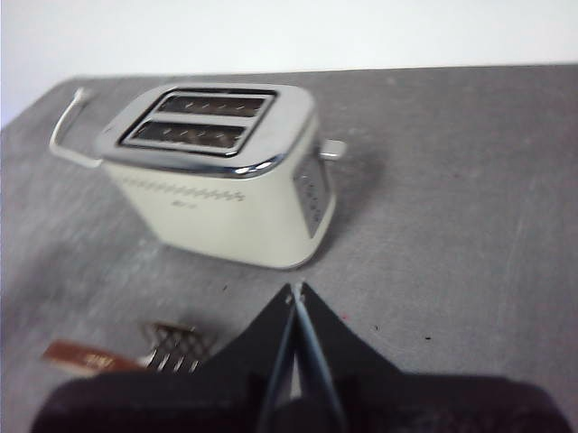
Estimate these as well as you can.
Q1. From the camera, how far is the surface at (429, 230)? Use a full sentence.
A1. The surface at (429, 230) appears at a camera distance of 19.9 inches.

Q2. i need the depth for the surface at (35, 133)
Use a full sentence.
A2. The camera sees the surface at (35, 133) at a depth of 35.2 inches.

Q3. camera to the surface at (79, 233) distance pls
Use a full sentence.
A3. The surface at (79, 233) lies at roughly 25.2 inches from the camera.

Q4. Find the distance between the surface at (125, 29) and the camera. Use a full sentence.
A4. The surface at (125, 29) lies at roughly 35.5 inches from the camera.

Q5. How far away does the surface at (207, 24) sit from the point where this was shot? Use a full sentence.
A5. In camera coordinates, the surface at (207, 24) has a depth of 32.5 inches.

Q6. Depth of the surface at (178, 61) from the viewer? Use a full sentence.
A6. The surface at (178, 61) appears at a camera distance of 36.4 inches.

